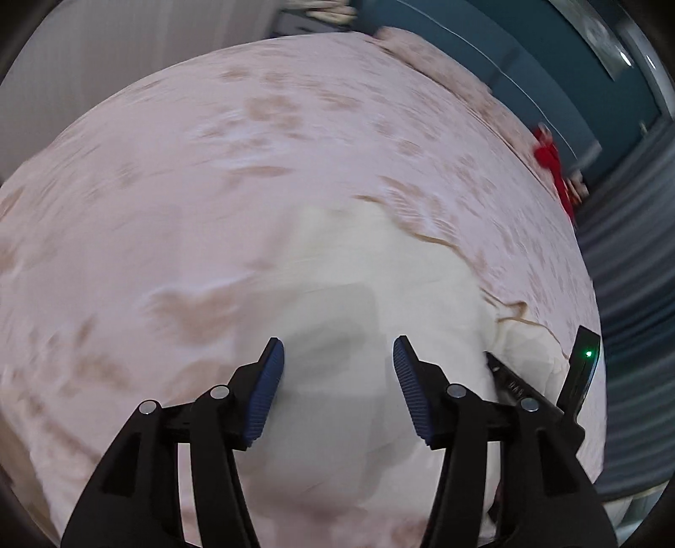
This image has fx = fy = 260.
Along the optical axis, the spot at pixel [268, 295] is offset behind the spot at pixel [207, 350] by 4.2 cm.
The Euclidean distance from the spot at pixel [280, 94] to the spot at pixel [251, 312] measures 36.4 cm.
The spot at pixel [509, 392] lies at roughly 19.4 cm from the camera.
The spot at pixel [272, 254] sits 22.9 cm from the camera.
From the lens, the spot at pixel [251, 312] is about 19.8 cm away.
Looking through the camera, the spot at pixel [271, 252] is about 23.0 cm away.
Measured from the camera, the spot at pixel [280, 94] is 35.0 cm away.
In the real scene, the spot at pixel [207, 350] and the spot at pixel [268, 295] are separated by 6.9 cm, point to point.
